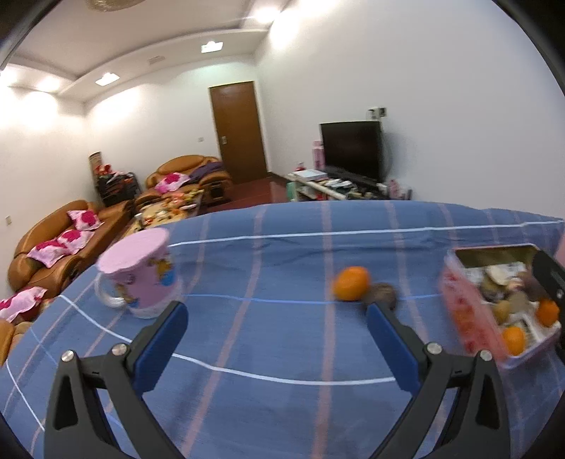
The spot at (439, 281) appears at a camera distance of 19.4 centimetres.
The camera sees the spot at (387, 196) at a depth of 125.4 centimetres.
The spot at (216, 330) sits 19.9 centimetres from the camera.
Going straight from the spot at (439, 281) to the spot at (387, 196) covers 123.7 centimetres.
Between the spot at (319, 424) and the spot at (342, 310), the one that comes first in depth is the spot at (319, 424).
From the look of it, the spot at (190, 318) is 21.9 centimetres from the camera.
The range from the camera to the spot at (372, 68) is 110.6 centimetres.
